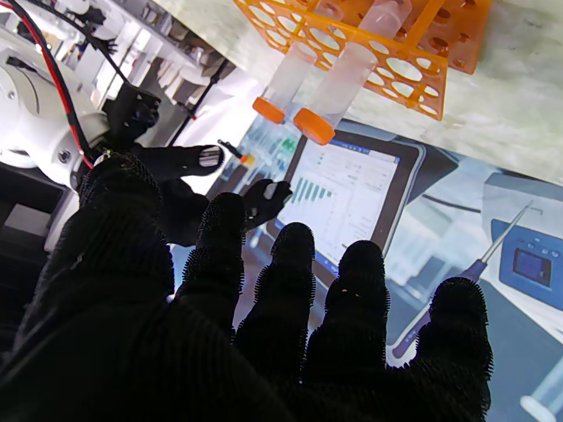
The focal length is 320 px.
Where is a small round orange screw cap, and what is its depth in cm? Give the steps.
Position in the image: (311, 123)
Edge pixels: (297, 114), (330, 139)
Apparent size = √((330 − 297)² + (139 − 114)²) = 41 px
True size ≈ 3.4 cm
Depth = focal length × true size / apparent size = 320 × 3.4 / 41 = 26.5 cm
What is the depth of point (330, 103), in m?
0.26
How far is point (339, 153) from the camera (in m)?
0.87
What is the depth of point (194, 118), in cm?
147.7
